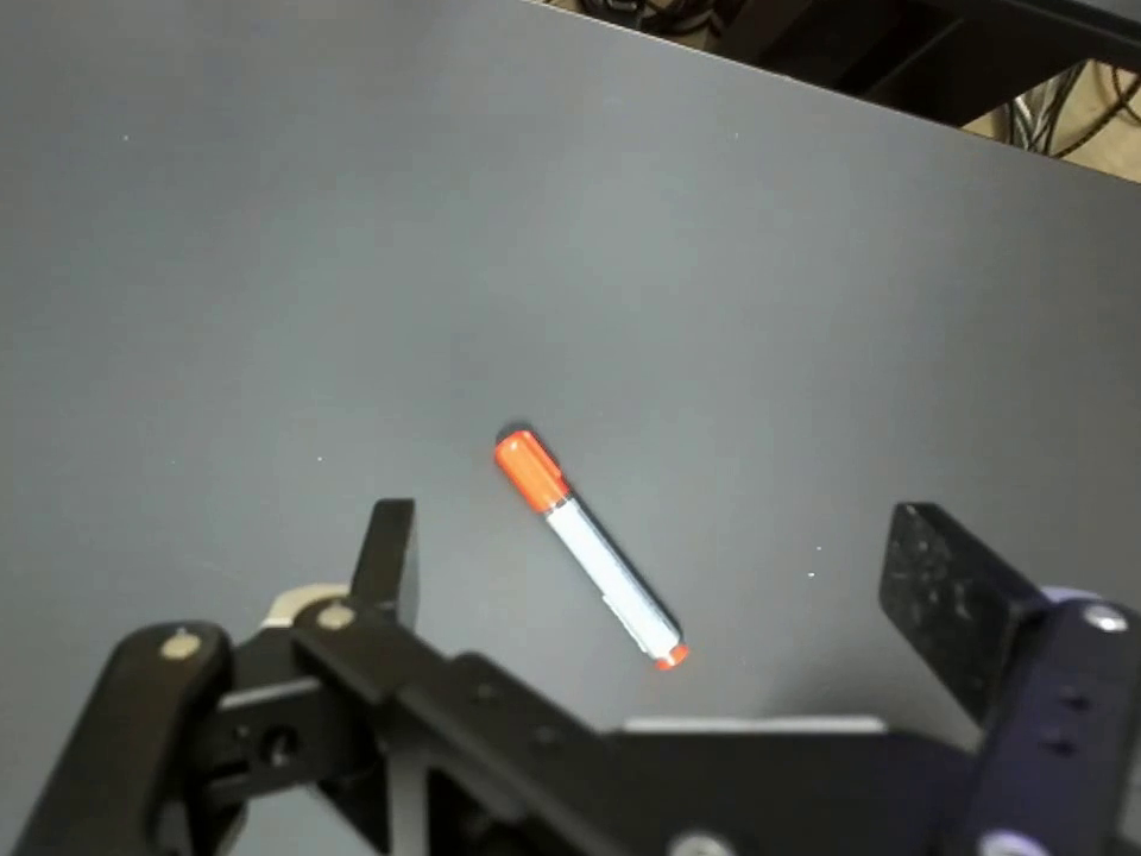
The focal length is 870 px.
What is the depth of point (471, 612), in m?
0.418
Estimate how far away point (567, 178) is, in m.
0.400
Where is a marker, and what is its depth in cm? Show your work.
Position in the image: (528, 465)
Edges: (507, 437), (677, 664)
Apparent size = √((677 - 507)² + (664 - 437)²) = 284 px
Real size ≈ 13.2 cm
Depth = focal length · real size / apparent size = 870 · 13.2 / 284 = 40.4 cm
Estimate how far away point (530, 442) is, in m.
0.398
